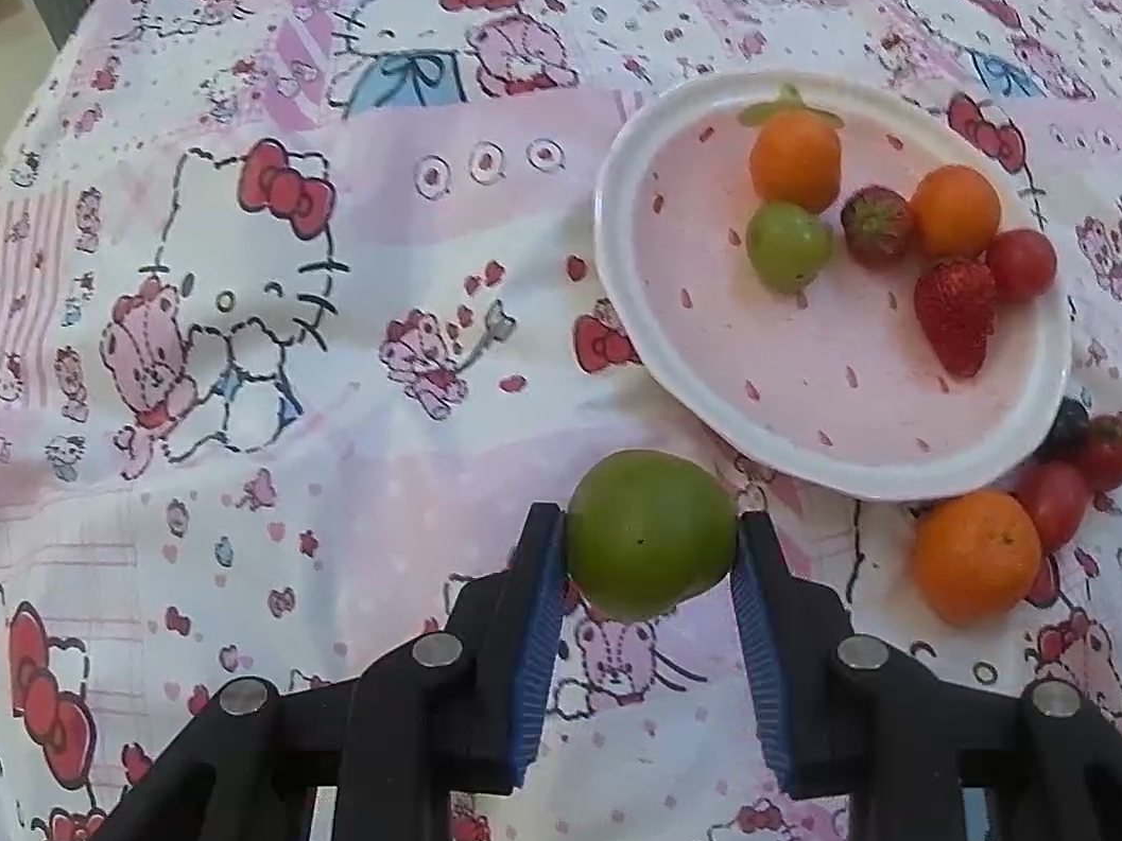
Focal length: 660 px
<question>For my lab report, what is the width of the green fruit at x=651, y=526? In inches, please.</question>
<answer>1.2 inches.</answer>
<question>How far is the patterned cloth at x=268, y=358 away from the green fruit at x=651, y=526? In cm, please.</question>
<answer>16.6 centimeters.</answer>
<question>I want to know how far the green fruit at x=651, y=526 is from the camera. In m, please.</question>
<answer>0.104 meters.</answer>
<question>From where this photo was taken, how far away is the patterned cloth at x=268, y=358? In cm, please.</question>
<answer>20.0 centimeters.</answer>
